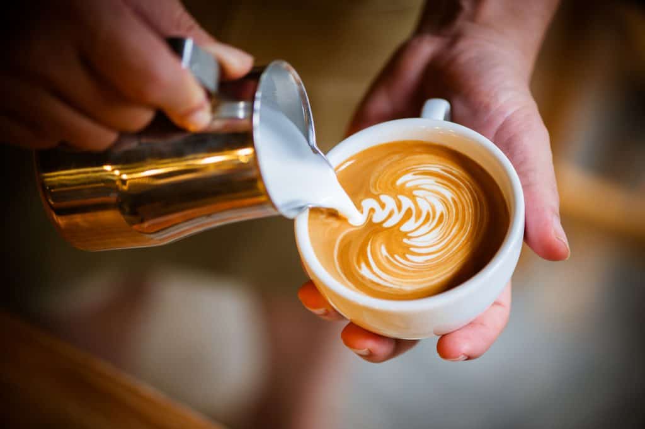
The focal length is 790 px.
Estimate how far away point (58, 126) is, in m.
0.314
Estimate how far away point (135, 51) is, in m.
0.288
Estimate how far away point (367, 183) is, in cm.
40.3
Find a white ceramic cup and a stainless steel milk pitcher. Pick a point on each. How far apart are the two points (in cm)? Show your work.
White ceramic cup: at (454, 298), depth ≈ 33.0 cm
Stainless steel milk pitcher: at (177, 165), depth ≈ 31.7 cm
Offset in the image plane ≈ 12.6 cm
Depth offset = 33.0 - 31.7 = 1.3 cm
Distance = sqrt(offset in the image plane^2 + depth offset^2) = sqrt(12.6^2 + 1.3^2) = 12.7 cm
